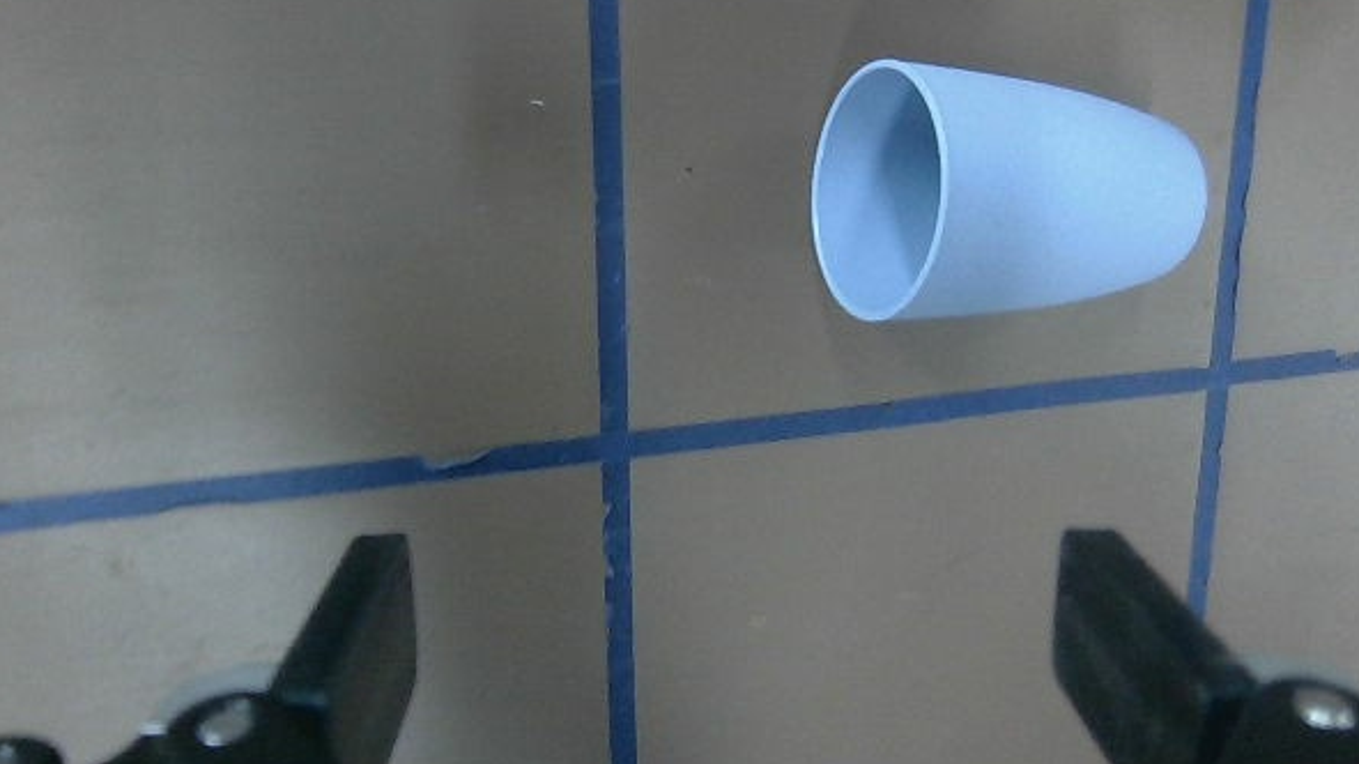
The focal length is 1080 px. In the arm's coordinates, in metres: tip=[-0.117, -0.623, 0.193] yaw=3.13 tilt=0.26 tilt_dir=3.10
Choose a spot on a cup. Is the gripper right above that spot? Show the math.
Cup: pixel (971, 192)
Spot straight below the gripper: (546, 287)
Gap right in the picture ≈ 0.110 m
Gap up in the picture ≈ 0.034 m
Picture right, in the arm's axes = (cos(yaw), sin(yaw)) = (cos(3.13), sin(3.13)) = (-1.000, 0.012)
Picture up, in the arm's axes = (-sin(yaw), cos(yaw)) = (-0.012, -1.000)
Move = gap right × picture right + gap up × picture up = 0.110 × (-1.000, 0.012) + 0.034 × (-0.012, -1.000) = (-0.110, -0.033) m
New position = tip + move = (-0.117, -0.623) + (-0.110, -0.033) = (-0.227, -0.656) m
Length of the move = √((-0.110)² + (-0.033)²) = 0.115 m
Lined up (within 0.02 m)? 0.115 ≥ 0.02, so no
